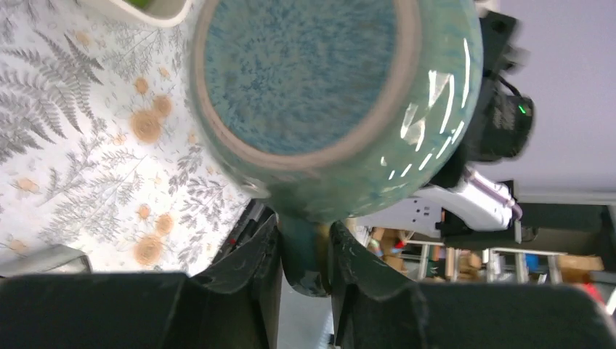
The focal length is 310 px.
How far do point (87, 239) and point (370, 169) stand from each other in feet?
1.307

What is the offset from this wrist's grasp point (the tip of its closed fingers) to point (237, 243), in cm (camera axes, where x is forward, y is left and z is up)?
(43.6, 13.4, -10.4)

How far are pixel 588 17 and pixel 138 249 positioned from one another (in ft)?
3.076

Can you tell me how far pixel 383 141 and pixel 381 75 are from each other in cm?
1.9

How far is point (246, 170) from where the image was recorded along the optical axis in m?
0.101

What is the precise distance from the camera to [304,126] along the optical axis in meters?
0.096

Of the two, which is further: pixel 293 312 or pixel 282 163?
pixel 293 312

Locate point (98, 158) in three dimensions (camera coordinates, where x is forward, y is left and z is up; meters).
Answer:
(0.378, 0.258, 0.023)

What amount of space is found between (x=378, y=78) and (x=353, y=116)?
1.3cm

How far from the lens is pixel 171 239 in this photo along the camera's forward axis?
1.527 ft

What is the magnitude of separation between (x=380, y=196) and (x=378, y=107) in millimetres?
30

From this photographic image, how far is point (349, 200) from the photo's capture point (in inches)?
4.05

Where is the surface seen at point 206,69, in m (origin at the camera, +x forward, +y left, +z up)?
(0.102, 0.034, 0.035)

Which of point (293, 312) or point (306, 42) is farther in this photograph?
point (293, 312)

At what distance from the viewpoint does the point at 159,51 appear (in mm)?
452

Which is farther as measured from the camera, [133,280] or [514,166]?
[514,166]

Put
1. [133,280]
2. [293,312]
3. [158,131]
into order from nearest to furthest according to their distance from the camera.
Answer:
[133,280], [158,131], [293,312]

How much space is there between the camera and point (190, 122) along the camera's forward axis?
0.500 metres

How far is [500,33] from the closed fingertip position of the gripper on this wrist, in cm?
15.4

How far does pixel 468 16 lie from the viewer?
90 mm

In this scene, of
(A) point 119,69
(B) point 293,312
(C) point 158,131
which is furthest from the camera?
(B) point 293,312

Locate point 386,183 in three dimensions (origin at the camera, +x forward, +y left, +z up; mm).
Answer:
(100, -25, -2)

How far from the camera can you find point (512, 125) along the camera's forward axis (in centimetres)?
25.2

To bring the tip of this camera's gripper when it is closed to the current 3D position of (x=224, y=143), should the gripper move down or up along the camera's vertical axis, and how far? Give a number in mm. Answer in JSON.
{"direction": "up", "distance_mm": 30}

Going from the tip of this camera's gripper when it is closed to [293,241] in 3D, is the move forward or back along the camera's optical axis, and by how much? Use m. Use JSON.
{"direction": "back", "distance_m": 0.031}

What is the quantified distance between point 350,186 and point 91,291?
75 mm

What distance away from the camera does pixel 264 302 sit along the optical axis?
85 mm
